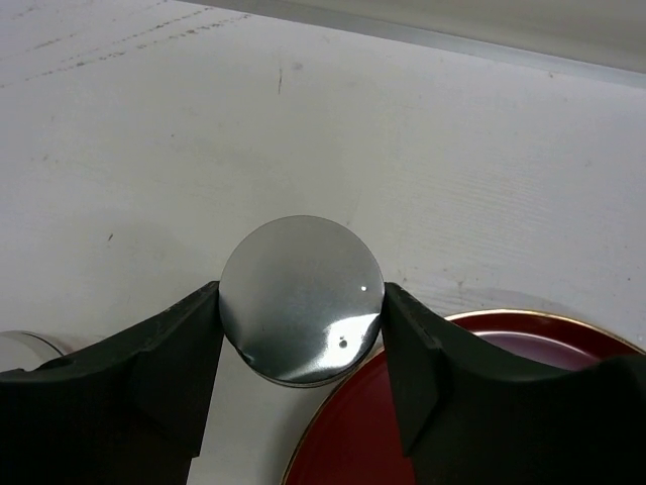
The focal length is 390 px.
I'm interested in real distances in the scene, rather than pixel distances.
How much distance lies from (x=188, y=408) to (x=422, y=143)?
269mm

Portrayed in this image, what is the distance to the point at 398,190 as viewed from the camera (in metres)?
0.30

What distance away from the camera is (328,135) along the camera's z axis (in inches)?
12.40

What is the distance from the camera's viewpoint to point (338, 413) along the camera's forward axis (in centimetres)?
25.4

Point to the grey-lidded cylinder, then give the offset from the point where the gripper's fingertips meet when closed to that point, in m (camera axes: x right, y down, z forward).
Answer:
[301, 293], offset (0.000, -0.001, -0.016)

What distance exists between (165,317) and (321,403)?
0.18 metres

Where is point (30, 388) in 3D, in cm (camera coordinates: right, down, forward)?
(-3.7, 1.8, 5.1)

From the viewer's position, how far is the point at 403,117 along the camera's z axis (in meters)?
0.32

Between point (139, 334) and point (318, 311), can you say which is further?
point (318, 311)

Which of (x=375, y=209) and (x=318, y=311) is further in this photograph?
(x=375, y=209)

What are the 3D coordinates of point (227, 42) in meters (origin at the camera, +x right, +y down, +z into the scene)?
(-0.077, -0.178, 0.340)

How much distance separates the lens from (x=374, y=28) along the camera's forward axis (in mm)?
348

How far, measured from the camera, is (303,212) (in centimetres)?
29.8

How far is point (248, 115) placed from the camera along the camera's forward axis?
0.32 m

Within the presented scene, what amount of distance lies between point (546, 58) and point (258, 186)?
0.27 m

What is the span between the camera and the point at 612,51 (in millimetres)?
336

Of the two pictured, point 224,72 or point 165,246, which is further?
point 224,72

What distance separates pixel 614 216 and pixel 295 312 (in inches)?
11.39
